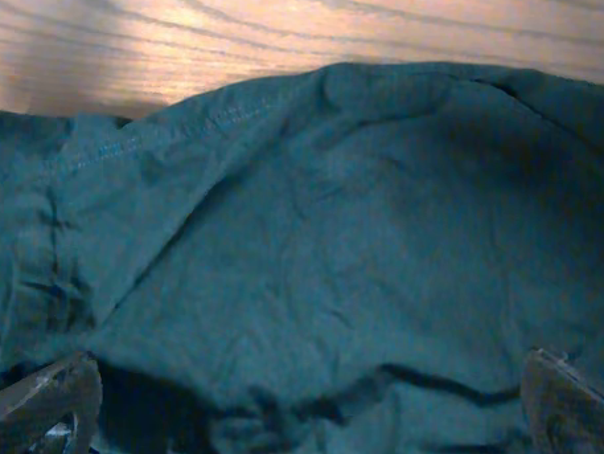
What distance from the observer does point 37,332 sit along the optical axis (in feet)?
0.953

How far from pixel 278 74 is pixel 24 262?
218 mm

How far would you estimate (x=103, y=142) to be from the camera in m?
0.298

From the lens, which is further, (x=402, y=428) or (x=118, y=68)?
(x=118, y=68)

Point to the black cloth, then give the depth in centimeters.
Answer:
(364, 230), 26.1 centimeters

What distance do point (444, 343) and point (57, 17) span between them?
1.206 feet

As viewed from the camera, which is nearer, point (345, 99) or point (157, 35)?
point (345, 99)

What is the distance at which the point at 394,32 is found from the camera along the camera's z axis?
0.277 metres

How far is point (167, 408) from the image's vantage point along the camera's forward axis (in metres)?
0.266

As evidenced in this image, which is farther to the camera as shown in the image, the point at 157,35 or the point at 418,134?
the point at 157,35

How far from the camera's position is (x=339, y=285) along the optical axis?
0.258 metres

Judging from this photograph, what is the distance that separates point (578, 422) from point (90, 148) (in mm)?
311

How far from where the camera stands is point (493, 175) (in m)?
0.251

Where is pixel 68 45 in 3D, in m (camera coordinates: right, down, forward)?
(-0.179, -0.139, 0.328)

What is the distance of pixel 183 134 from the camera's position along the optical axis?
0.945ft

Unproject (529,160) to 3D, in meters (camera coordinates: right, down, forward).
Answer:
(0.133, -0.039, 0.248)

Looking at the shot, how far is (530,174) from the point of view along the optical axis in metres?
0.247

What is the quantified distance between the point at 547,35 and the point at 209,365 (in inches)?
11.39
